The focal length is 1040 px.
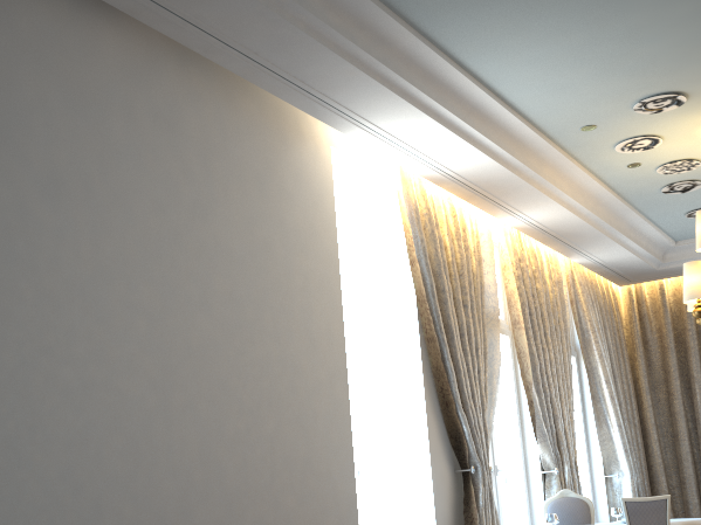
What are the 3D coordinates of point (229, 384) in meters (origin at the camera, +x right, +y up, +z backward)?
(-0.78, -0.79, -6.67)

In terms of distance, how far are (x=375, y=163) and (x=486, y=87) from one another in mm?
1334

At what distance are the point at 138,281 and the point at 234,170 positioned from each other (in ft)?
4.69

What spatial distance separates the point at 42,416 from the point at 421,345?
4733mm

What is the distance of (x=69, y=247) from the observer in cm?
560

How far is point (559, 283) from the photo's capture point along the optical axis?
12835mm

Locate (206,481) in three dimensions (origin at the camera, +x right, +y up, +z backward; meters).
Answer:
(-0.88, -1.34, -6.27)

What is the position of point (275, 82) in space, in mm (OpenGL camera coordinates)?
(-520, 1239, -7220)

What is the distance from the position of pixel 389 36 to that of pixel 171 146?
1698mm

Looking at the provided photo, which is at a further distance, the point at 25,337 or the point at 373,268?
the point at 373,268

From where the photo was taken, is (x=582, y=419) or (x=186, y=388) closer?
(x=186, y=388)

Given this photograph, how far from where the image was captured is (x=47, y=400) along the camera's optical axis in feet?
17.2

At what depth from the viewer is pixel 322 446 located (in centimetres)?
754

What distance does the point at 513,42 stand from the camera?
24.8ft

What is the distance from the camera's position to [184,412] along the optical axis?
6206 mm

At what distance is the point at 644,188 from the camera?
11336 mm

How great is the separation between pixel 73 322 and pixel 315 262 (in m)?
2.74

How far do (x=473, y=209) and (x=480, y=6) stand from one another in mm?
4083

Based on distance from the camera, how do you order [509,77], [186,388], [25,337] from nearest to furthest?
[25,337] → [186,388] → [509,77]

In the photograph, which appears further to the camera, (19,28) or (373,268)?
(373,268)

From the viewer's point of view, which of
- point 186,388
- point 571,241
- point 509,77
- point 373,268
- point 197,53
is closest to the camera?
point 186,388

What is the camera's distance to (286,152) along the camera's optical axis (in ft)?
25.8

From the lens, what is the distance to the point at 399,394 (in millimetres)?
9344
